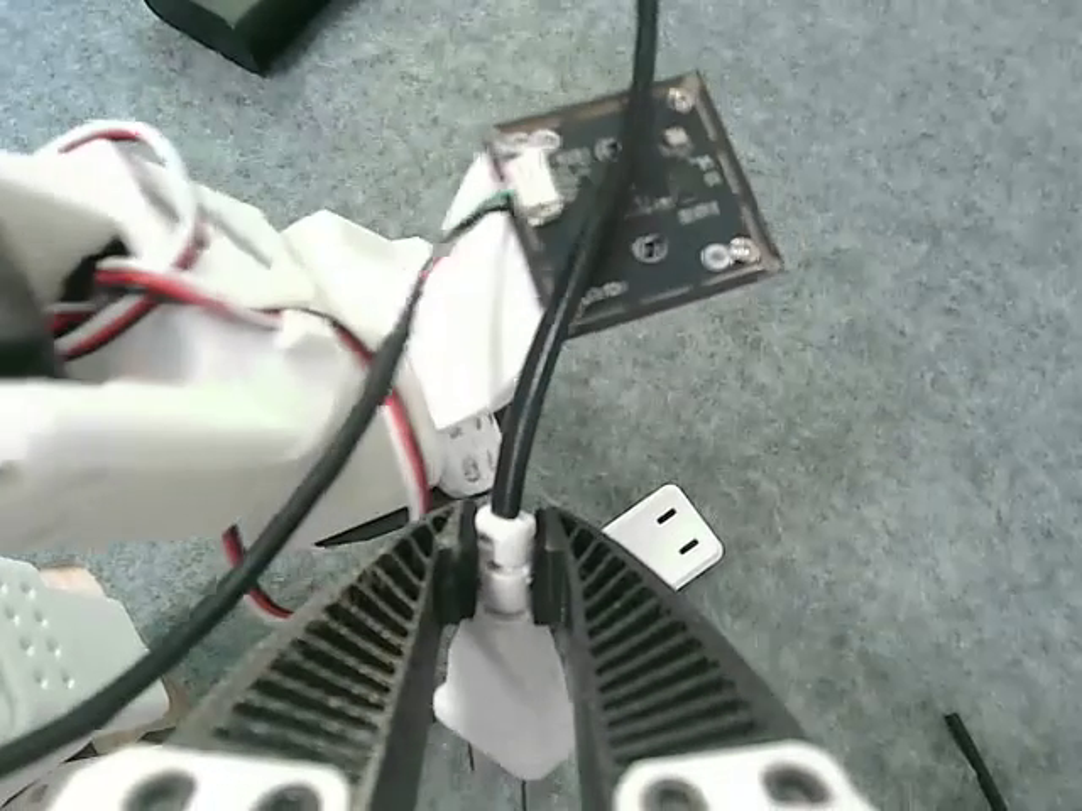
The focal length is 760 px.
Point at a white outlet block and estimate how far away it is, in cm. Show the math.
Position in the image: (663, 534)
Edges: (637, 503), (694, 579)
Apparent size = sqrt((694 - 637)^2 + (579 - 503)^2) = 95 px
True size: about 3.3 cm
Distance from the camera = focal length * true size / apparent size = 760 * 3.3 / 95 = 26.4 cm
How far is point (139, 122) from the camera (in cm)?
35.1
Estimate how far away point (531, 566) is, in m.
0.13
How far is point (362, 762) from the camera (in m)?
0.08
